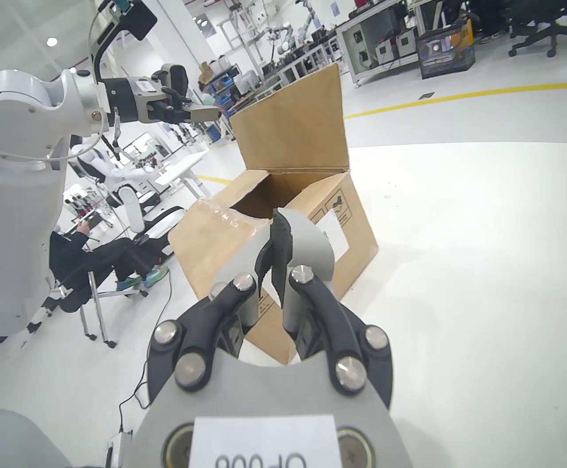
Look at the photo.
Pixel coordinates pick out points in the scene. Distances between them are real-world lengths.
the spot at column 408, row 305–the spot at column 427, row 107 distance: 7.5 ft
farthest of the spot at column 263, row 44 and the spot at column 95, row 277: the spot at column 263, row 44
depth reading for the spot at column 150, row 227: 7.8 ft
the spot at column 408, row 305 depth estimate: 0.9 ft
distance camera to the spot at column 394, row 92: 7.9 ft
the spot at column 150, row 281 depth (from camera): 6.7 ft
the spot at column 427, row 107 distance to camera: 5.8 ft
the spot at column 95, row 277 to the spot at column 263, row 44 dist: 20.8 ft
